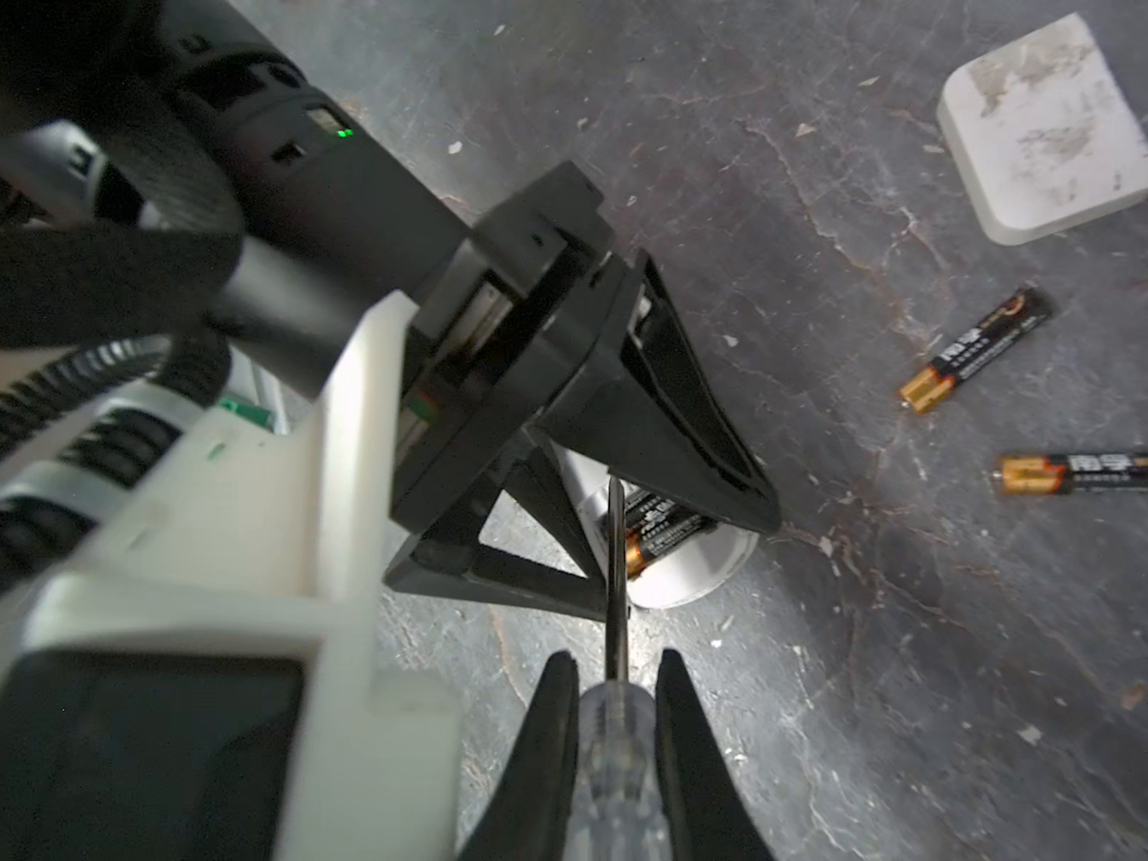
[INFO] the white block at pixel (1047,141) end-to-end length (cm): 5.5
